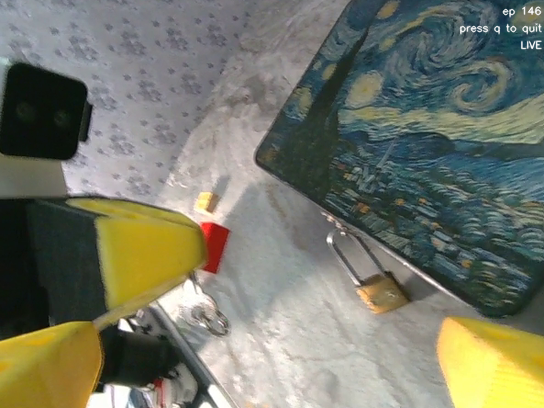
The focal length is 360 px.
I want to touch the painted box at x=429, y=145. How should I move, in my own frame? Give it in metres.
0.093 metres to the right, 0.014 metres up and 0.127 metres forward, relative to the hand.

